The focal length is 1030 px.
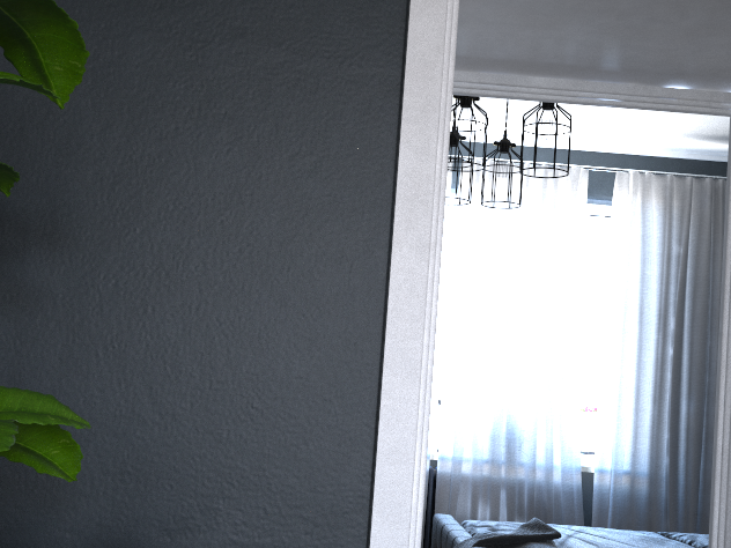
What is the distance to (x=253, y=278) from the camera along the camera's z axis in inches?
82.5

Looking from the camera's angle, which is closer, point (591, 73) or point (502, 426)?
point (591, 73)

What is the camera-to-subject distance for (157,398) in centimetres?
206

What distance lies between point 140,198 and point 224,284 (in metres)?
0.25

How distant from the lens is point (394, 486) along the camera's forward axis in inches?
80.1

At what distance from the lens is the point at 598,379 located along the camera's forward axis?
715cm

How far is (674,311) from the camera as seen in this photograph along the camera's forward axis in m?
6.78

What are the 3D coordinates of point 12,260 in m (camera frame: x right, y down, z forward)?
(-0.72, -0.03, 2.07)

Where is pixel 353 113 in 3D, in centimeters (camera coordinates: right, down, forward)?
(-3, -33, 214)

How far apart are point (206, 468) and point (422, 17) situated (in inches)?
40.3

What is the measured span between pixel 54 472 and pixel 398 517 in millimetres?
941

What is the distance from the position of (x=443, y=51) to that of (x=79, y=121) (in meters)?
0.77

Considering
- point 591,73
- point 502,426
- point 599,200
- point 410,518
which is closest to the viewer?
point 410,518

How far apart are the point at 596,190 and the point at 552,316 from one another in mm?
992

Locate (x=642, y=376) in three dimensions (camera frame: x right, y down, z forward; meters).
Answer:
(1.78, 0.66, 6.69)

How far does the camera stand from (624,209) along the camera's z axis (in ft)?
22.4

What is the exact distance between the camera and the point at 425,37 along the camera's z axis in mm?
2126

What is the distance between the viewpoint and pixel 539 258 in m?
6.72

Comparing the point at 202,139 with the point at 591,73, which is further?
the point at 591,73

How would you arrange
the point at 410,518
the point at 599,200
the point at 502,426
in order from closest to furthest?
1. the point at 410,518
2. the point at 502,426
3. the point at 599,200

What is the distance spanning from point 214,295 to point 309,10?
0.63 metres

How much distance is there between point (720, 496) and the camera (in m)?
3.05

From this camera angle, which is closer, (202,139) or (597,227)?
(202,139)
